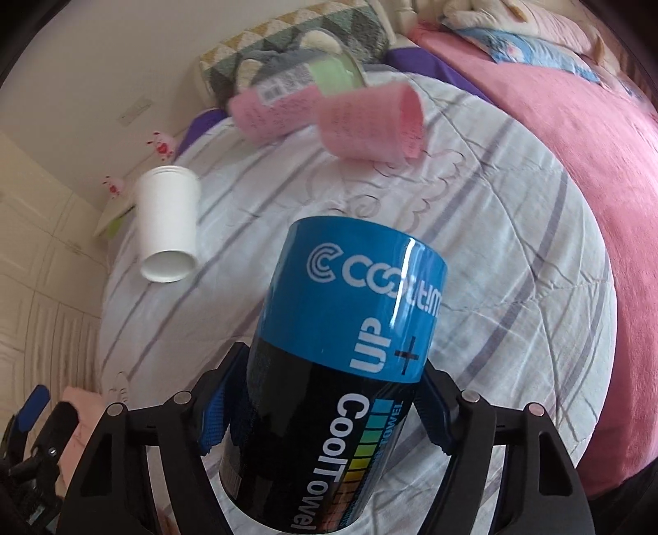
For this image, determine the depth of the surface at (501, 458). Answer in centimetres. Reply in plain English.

The estimated depth of the surface at (501, 458) from the camera is 8.4 centimetres.

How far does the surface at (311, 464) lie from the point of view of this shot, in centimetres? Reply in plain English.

The surface at (311, 464) has a depth from the camera of 6.5 centimetres.

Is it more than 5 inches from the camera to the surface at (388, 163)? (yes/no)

yes

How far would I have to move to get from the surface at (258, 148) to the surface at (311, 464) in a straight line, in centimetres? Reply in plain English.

Measured in 3D, the distance from the surface at (258, 148) to the surface at (311, 464) is 28.0 centimetres.

